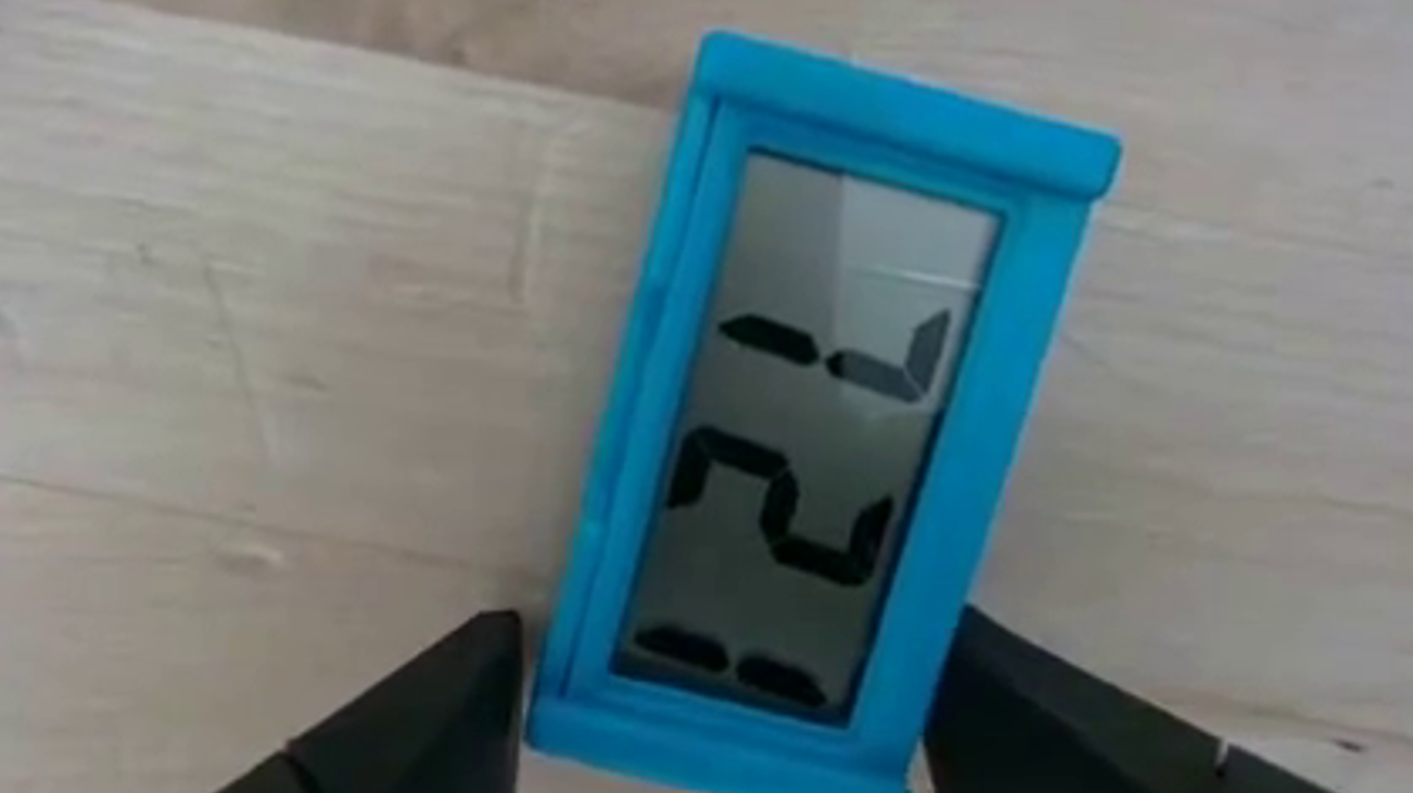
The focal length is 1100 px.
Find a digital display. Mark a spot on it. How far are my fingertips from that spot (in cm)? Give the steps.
Where the fingertips would meet: pixel (733, 659), depth: about 10.9 cm
Digital display: pixel (854, 258), depth: about 9.0 cm
Ahead = object depth - fingertip depth = 9.0 - 10.9 = -1.9 cm
Right of the fingertips: about 0.8 cm
Down from the fingertips: about -3.6 cm
Distance = sqrt(ahead^2 + right^2 + down^2) = sqrt((-1.9)^2 + 0.8^2 + (-3.6)^2) = 4.1 cm
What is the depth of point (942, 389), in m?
0.09
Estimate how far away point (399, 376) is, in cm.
10.5
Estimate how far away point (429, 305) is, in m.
0.10
